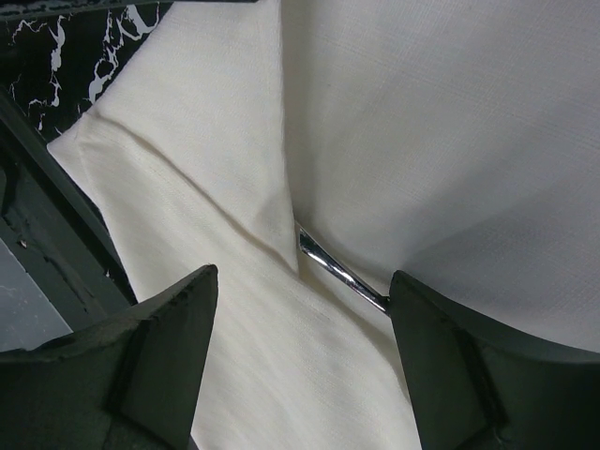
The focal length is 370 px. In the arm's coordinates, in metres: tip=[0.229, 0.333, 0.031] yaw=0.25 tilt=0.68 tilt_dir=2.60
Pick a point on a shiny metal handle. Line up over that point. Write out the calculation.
Shiny metal handle: at (309, 246)
Where the gripper would land: (319, 259)
Error right in the image ≈ -0.005 m
Error up in the image ≈ 0.005 m
Image right, in the arm's axes = (cos(yaw), sin(yaw)) = (cos(0.25), sin(0.25)) = (0.969, 0.247)
Image up, in the arm's axes = (-sin(yaw), cos(yaw)) = (-0.247, 0.969)
Move = error right × image right + error up × image up = -0.005 × (0.969, 0.247) + 0.005 × (-0.247, 0.969) = (-0.006, 0.004) m
Goal = tip + move = (0.229, 0.333) + (-0.006, 0.004) = (0.223, 0.337) m
Length of the move = √((-0.006)² + 0.004²) = 0.007 m
Lined up before moving (within 0.02 m)? 0.007 < 0.02, so yes
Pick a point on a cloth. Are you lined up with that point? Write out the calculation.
Cloth: at (422, 131)
Where the gripper would land: (319, 259)
Error right in the image ≈ 0.038 m
Error up in the image ≈ 0.057 m
Image right, in the arm's axes = (cos(yaw), sin(yaw)) = (cos(0.25), sin(0.25)) = (0.969, 0.247)
Image up, in the arm's axes = (-sin(yaw), cos(yaw)) = (-0.247, 0.969)
Move = error right × image right + error up × image up = 0.038 × (0.969, 0.247) + 0.057 × (-0.247, 0.969) = (0.023, 0.065) m
Goal = tip + move = (0.229, 0.333) + (0.023, 0.065) = (0.252, 0.398) m
Length of the move = √(0.023² + 0.065²) = 0.069 m
Lined up (within 0.02 m)? 0.069 ≥ 0.02, so no
